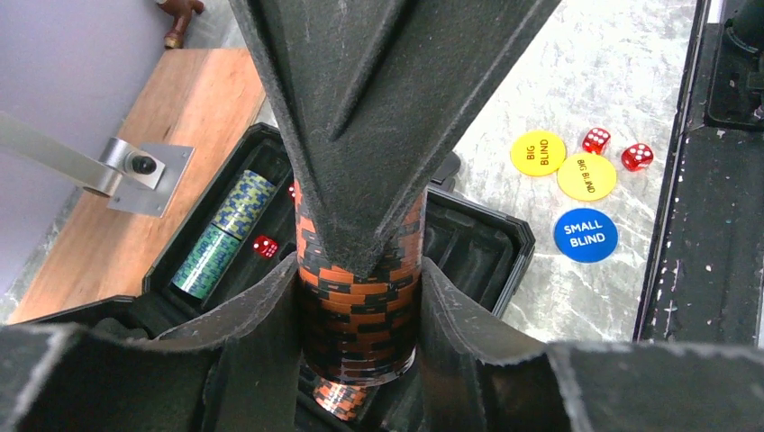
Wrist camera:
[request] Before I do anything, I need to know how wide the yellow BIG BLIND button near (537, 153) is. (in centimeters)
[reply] Something like 4.9 cm.
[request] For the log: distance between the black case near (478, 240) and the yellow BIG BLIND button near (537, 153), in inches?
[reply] 4.3 in
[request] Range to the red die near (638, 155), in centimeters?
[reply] Approximately 32.7 cm.
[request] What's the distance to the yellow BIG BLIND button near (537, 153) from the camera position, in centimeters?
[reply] 37.0 cm or so.
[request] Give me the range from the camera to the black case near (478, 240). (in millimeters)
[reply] About 334 mm from the camera.
